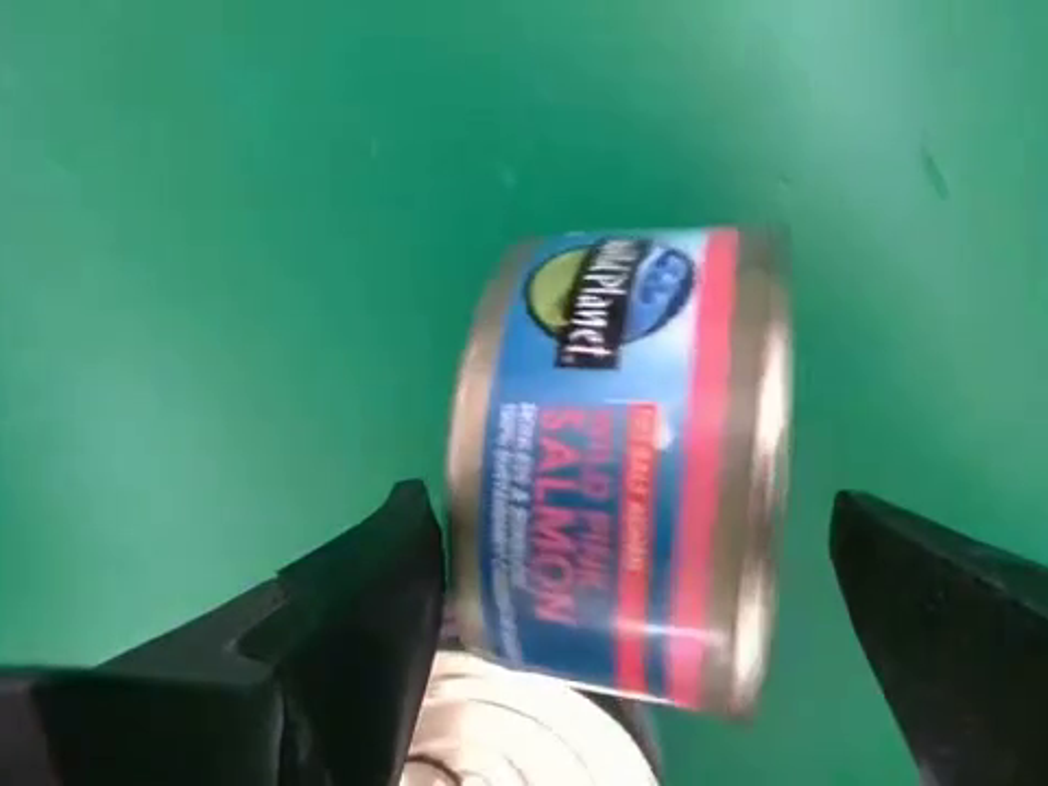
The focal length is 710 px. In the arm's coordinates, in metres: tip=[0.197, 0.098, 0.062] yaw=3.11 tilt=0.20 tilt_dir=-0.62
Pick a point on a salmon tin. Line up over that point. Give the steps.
Salmon tin: at (625, 470)
Going straight down, the gripper lands at: (648, 516)
Gap right in the picture: about -0.002 m
Gap up in the picture: about 0.016 m
Picture right, in the arm's axes = (cos(yaw), sin(yaw)) = (cos(3.11), sin(3.11)) = (-1.000, 0.032)
Picture up, in the arm's axes = (-sin(yaw), cos(yaw)) = (-0.032, -1.000)
Move = gap right * picture right + gap up * picture up = -0.002 * (-1.000, 0.032) + 0.016 * (-0.032, -1.000) = (0.001, -0.016) m
Target = tip + move = (0.197, 0.098) + (0.001, -0.016) = (0.198, 0.082) m
Length of the move = sqrt(0.001^2 + (-0.016)^2) = 0.016 m
Lined up before the move (within 0.02 m)? 0.016 < 0.02, so yes
